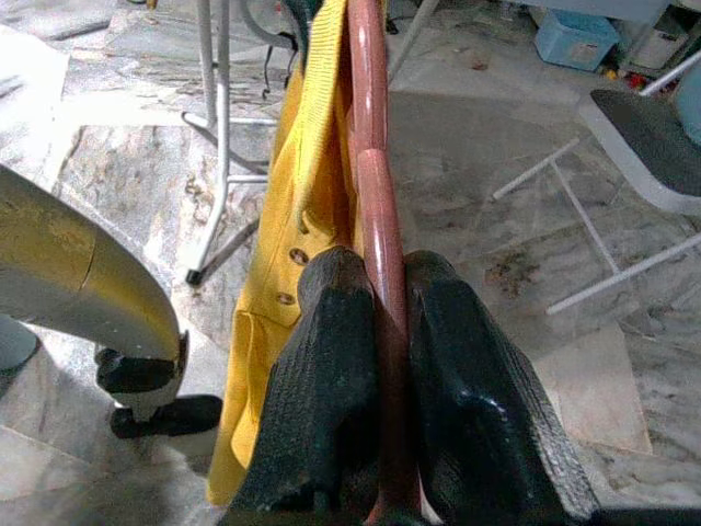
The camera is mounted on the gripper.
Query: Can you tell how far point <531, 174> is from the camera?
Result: 47.0 inches
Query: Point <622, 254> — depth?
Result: 47.4 inches
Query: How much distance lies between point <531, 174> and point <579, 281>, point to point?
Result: 12.2 inches
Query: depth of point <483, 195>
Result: 49.6 inches
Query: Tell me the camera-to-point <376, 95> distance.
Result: 3.3 inches
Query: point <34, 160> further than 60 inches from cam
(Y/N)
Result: N
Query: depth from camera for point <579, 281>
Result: 44.3 inches
